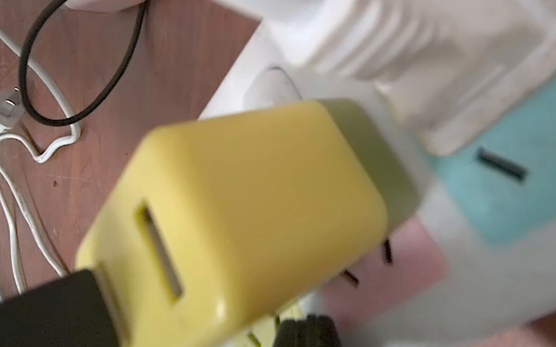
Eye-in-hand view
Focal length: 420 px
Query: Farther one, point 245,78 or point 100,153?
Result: Point 100,153
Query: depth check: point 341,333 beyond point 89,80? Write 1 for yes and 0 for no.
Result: 0
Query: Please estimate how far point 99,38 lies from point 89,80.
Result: Approx. 2.8 cm
